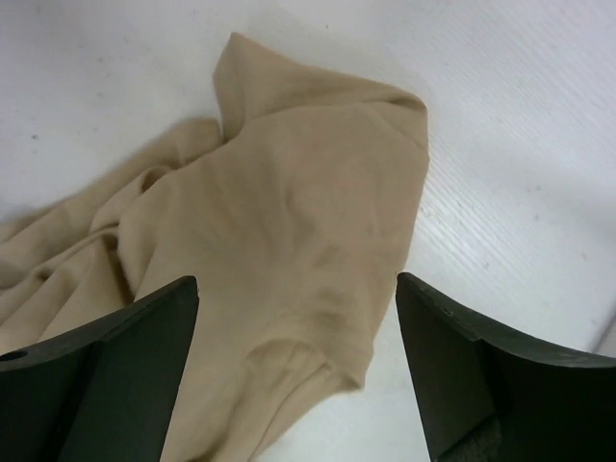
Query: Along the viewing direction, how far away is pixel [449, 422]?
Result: Approx. 9.4 centimeters
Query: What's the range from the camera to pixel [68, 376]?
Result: Approx. 6.9 centimeters
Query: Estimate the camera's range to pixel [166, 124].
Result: Approx. 23.4 centimeters
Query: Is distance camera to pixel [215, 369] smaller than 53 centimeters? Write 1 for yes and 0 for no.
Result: 1
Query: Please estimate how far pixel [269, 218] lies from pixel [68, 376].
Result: Approx. 13.2 centimeters
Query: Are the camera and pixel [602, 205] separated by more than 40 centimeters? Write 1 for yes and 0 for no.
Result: 0
